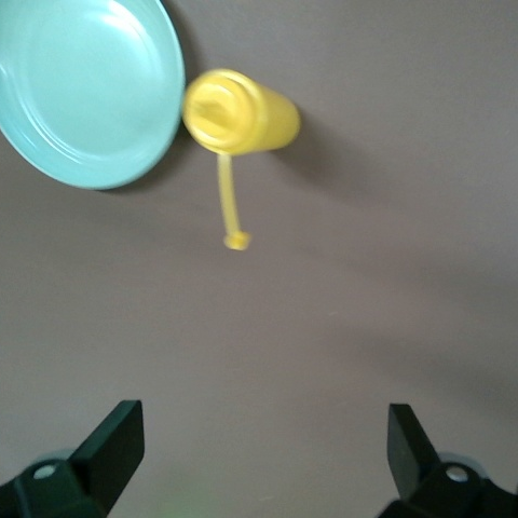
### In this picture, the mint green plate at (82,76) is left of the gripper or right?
left

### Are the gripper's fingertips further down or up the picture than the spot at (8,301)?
down

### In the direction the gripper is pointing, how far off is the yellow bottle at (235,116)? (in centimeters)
8.2 centimeters

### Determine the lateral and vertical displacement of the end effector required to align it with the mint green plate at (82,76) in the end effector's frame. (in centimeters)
18.7 centimeters to the left, 20.5 centimeters up

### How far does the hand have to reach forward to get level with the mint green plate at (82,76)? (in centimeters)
24.9 centimeters

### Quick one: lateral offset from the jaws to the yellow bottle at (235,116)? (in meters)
0.022 meters to the left

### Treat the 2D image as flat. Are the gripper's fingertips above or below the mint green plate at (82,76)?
below

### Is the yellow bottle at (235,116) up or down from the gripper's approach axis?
up

